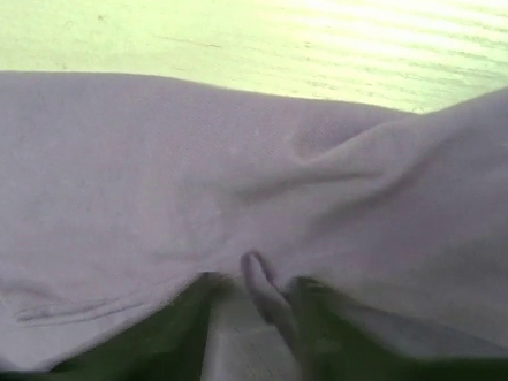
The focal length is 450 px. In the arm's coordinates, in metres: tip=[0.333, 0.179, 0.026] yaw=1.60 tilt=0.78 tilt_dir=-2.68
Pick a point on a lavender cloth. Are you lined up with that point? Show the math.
Lavender cloth: pixel (69, 198)
Going straight down, the gripper lands at: (261, 283)
Error right in the picture ≈ -0.086 m
Error up in the picture ≈ 0.026 m
Picture right, in the arm's axes = (cos(yaw), sin(yaw)) = (cos(1.60), sin(1.60)) = (-0.029, 1.000)
Picture up, in the arm's axes = (-sin(yaw), cos(yaw)) = (-1.000, -0.029)
Move = error right × picture right + error up × picture up = -0.086 × (-0.029, 1.000) + 0.026 × (-1.000, -0.029) = (-0.024, -0.087) m
Goal = tip + move = (0.333, 0.179) + (-0.024, -0.087) = (0.309, 0.092) m
Length of the move = √((-0.024)² + (-0.087)²) = 0.090 m
Lined up (within 0.02 m)? 0.090 ≥ 0.02, so no
